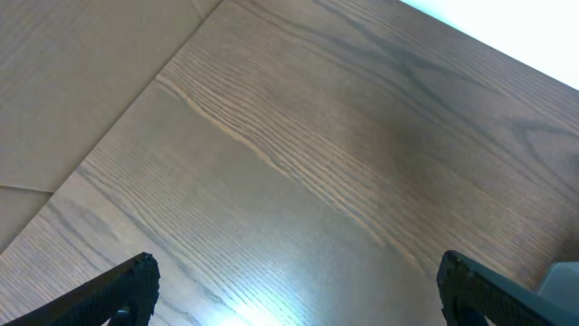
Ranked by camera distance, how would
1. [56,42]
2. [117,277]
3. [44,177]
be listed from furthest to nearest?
[44,177] → [56,42] → [117,277]

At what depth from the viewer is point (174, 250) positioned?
0.426m

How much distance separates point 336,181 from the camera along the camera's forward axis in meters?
0.429

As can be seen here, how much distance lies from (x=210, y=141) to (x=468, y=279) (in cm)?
43.0

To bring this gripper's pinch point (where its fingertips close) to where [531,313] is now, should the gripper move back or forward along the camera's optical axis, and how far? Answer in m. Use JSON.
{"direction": "back", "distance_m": 0.037}

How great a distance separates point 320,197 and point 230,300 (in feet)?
0.621

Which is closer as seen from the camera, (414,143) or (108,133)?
(414,143)

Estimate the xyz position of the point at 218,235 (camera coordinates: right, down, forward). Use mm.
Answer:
(-106, 105, 426)

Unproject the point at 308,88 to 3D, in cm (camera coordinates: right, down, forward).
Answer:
(2.7, -12.0, 46.9)

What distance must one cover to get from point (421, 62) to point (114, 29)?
45.3cm

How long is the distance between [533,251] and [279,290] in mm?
342

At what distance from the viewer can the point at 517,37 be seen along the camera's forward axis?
0.421 metres

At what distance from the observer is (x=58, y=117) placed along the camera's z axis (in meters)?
0.406

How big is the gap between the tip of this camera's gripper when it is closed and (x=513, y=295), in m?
0.059

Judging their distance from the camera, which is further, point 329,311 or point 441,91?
point 441,91

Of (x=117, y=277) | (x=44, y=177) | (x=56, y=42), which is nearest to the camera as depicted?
(x=117, y=277)

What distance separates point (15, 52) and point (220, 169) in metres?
0.269

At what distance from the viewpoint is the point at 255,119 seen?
1.521 feet

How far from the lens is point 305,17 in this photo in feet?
1.645

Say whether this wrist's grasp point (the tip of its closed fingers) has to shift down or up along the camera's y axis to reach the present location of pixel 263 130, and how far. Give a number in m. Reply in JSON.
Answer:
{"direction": "up", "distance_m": 0.085}

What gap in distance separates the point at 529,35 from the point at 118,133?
636mm

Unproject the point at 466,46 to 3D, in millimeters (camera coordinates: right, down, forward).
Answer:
(277, -186, 462)

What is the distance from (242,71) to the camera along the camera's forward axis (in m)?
0.487

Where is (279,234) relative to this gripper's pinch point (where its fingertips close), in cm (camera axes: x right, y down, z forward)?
(-1.7, 6.6, 32.3)

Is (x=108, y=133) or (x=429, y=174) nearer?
(x=429, y=174)

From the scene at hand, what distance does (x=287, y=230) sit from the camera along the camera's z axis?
419 mm

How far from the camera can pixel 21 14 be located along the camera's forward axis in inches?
12.18
